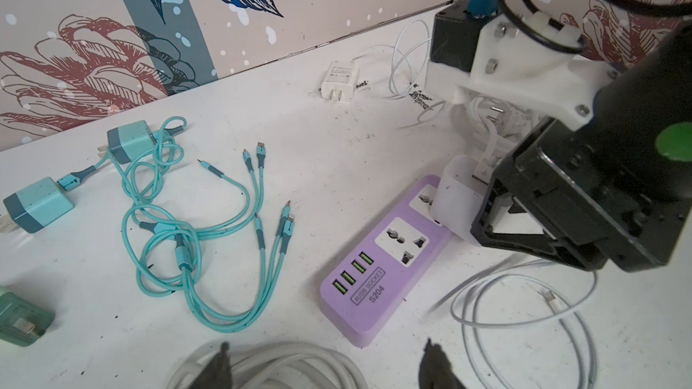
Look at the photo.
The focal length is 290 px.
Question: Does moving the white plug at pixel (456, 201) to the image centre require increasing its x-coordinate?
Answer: no

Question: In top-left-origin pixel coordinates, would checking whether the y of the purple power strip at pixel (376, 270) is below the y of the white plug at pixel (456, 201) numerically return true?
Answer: no

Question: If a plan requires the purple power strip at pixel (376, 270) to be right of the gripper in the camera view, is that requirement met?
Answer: yes

